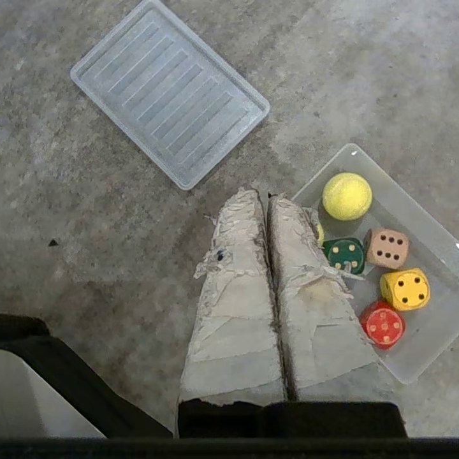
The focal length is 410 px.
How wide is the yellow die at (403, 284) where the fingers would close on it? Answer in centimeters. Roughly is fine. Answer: about 6 cm
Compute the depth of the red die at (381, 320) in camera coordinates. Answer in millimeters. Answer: about 522 mm
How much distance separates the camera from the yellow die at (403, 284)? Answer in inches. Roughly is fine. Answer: about 21 in
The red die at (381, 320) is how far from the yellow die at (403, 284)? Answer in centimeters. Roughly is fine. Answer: about 5 cm
